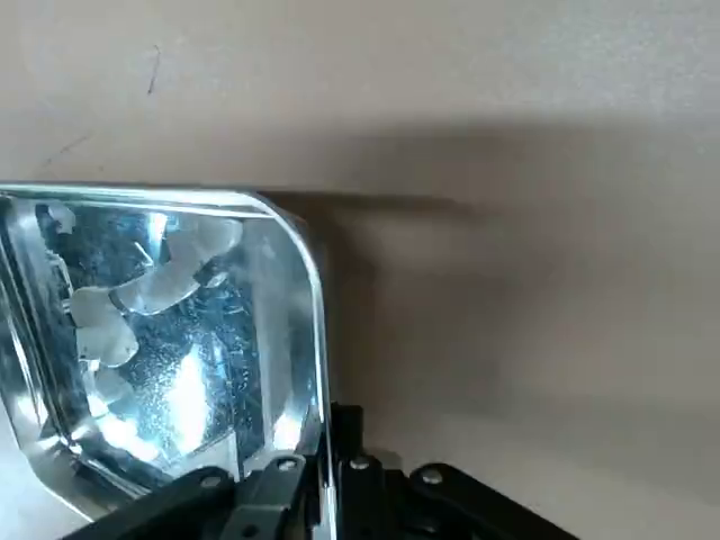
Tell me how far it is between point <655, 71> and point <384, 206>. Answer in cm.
9.2cm
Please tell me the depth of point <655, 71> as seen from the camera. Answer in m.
0.123m
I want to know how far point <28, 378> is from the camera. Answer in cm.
24.5cm
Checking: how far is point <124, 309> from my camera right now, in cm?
19.9cm
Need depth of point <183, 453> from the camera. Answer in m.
0.213m
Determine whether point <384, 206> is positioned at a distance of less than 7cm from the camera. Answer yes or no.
no
